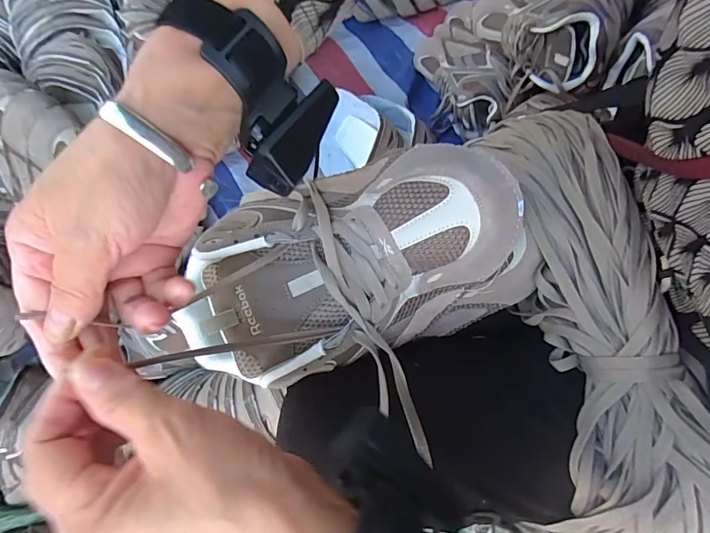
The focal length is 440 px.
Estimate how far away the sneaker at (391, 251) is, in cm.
30.1
